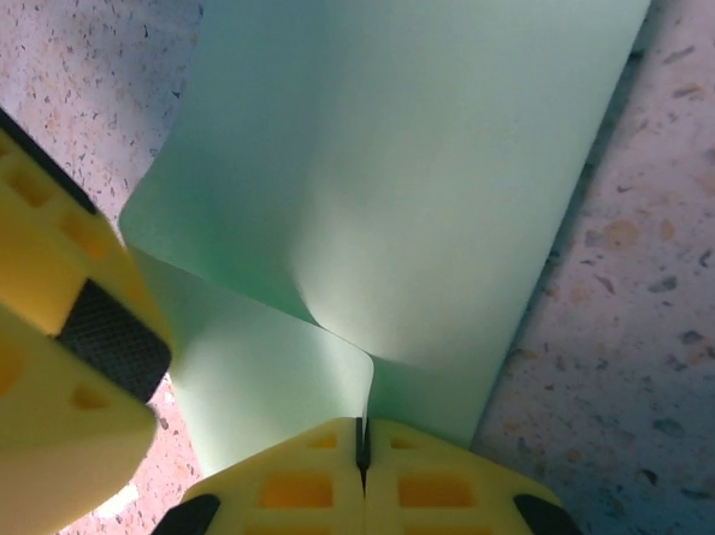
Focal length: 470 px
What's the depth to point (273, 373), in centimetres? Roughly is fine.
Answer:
11 cm
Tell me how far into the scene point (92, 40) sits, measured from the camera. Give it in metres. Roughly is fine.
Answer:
0.14 m
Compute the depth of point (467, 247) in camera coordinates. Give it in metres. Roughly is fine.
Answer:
0.08 m
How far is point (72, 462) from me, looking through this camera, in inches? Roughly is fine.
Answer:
2 in
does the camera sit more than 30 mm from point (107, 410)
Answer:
yes
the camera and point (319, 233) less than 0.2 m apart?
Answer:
yes
